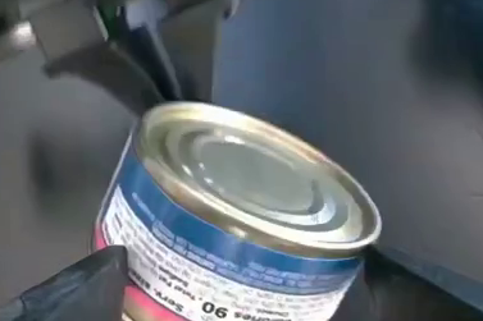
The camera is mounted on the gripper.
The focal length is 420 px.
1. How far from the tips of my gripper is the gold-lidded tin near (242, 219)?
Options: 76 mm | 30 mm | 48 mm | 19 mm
19 mm
